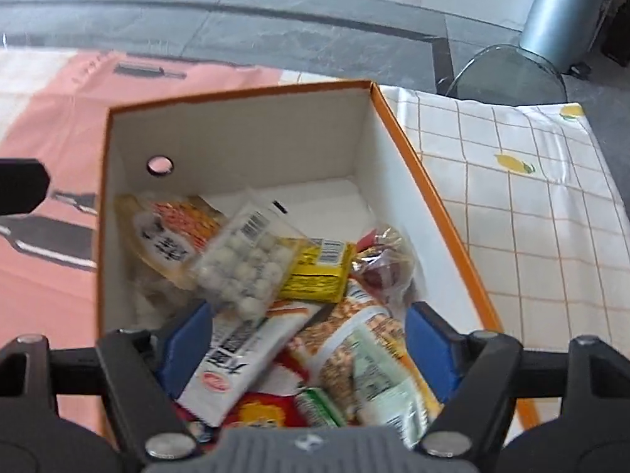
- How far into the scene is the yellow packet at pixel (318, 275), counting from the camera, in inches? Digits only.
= 13.3
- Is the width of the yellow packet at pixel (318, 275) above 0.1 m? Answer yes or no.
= no
